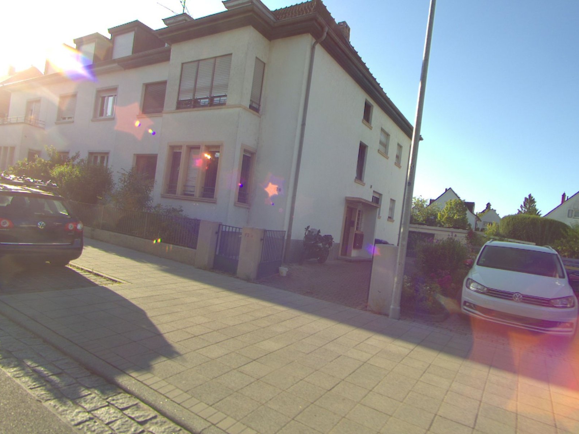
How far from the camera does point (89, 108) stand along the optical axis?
18740mm

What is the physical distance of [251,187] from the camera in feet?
40.2

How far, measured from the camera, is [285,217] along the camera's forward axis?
1145cm

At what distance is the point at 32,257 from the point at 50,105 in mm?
18996

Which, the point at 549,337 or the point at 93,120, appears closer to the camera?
the point at 549,337

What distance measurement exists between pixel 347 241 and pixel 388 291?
31.3 feet

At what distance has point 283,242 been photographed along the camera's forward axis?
9.39 m

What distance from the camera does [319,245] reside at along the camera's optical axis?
11.8 meters

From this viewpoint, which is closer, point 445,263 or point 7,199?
point 7,199

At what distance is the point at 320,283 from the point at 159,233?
485 cm

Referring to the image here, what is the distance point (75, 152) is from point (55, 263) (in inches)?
590

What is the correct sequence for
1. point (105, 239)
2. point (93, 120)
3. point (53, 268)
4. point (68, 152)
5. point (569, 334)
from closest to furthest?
1. point (569, 334)
2. point (53, 268)
3. point (105, 239)
4. point (93, 120)
5. point (68, 152)

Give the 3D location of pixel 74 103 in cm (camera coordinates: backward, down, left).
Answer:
(-2005, -588, 1162)

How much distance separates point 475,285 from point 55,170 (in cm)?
1485

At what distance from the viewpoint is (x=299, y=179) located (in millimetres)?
11862

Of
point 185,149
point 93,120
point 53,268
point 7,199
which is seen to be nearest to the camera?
point 7,199

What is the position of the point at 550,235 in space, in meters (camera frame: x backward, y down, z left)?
(-25.83, 1.31, -19.53)

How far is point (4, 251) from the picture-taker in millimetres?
5810

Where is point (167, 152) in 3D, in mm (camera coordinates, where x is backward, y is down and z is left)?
(-13301, -2271, 4425)

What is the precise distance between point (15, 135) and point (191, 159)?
14.8 meters

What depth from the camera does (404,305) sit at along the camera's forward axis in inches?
274

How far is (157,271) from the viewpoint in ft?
26.4

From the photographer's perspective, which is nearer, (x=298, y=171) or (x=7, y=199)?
(x=7, y=199)
